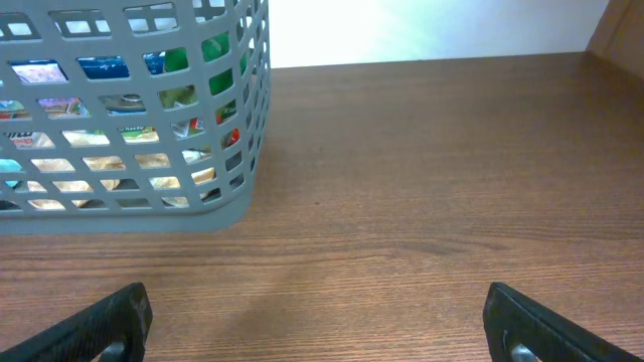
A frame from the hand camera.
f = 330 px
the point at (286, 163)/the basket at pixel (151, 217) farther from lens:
point at (286, 163)
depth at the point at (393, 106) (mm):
476
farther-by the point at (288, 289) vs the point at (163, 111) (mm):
58
